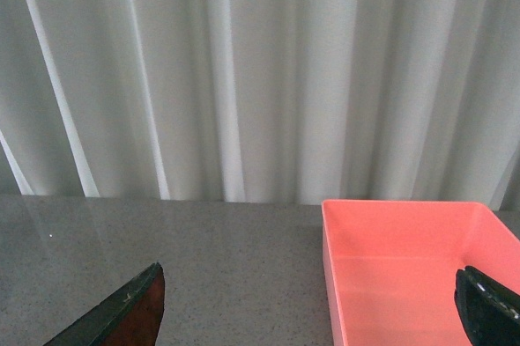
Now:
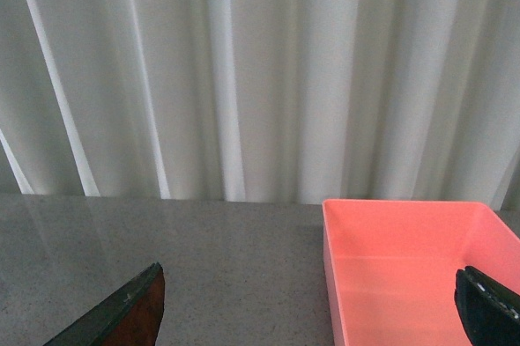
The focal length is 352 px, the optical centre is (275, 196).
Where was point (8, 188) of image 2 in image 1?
[8, 189]
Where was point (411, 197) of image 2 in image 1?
[410, 197]
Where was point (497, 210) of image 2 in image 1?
[496, 210]
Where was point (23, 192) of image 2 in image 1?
[23, 193]
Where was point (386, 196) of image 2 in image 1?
[385, 197]
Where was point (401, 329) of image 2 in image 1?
[400, 329]
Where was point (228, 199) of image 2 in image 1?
[228, 199]
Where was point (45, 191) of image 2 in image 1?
[45, 192]
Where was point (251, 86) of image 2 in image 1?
[250, 87]
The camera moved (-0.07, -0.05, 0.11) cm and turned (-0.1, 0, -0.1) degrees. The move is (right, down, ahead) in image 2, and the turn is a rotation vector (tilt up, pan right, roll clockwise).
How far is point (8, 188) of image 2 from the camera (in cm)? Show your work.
Match in image 1: (8, 189)
Lens distortion: small
Corrected for the turn = (8, 189) rotated by (0.1, 0, 0.1) degrees = (8, 188)
Parallax in x = 8 - 8 = 0 px, too small to triangulate
Depth by eye ~ 77.7 cm
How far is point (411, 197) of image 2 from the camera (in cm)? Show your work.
Match in image 1: (410, 197)
Lens distortion: small
Corrected for the turn = (410, 197) rotated by (0.1, 0, 0.1) degrees = (410, 197)
Parallax in x = 410 - 411 = -1 px, too small to triangulate
Depth by eye ~ 70.2 cm
